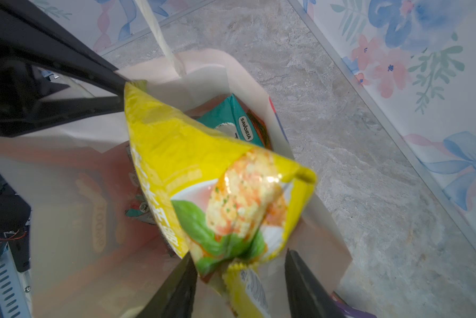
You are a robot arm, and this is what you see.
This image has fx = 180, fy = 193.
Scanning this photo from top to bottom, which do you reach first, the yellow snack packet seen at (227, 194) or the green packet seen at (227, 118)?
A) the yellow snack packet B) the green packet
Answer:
B)
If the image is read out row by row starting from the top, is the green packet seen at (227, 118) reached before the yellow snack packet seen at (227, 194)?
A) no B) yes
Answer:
B)
